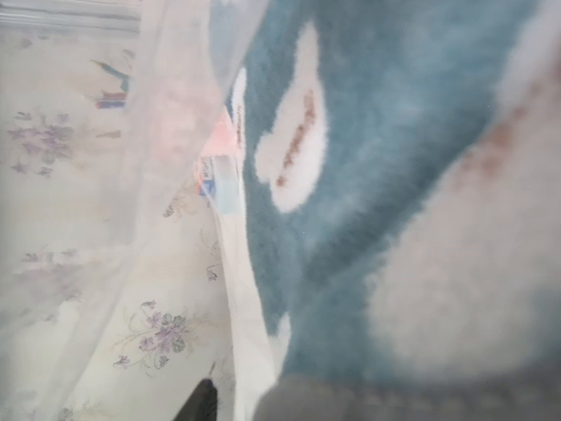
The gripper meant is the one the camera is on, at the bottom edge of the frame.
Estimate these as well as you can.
In the wrist camera view, aligning the jaws with the blanket at [404, 109] takes a move of 23 mm to the right and 72 mm up.
The remaining forward travel before the fingers are even with the blanket at [404, 109] is 7 mm.
